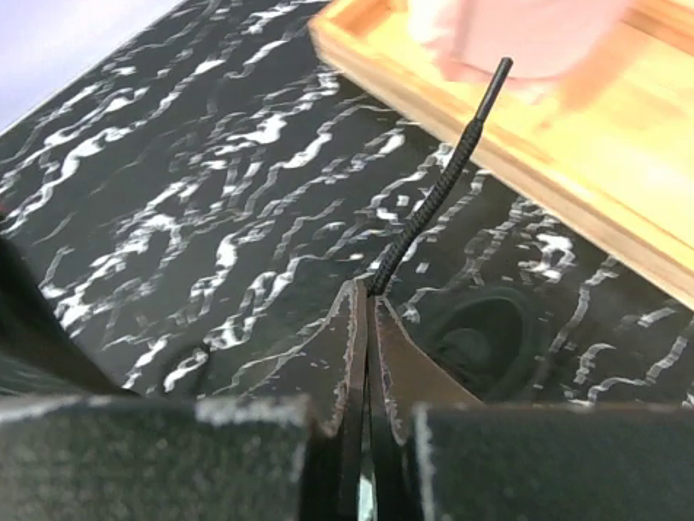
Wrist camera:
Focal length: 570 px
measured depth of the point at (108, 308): 0.533 meters.
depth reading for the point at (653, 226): 0.418 meters.
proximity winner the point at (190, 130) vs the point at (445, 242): The point at (445, 242).
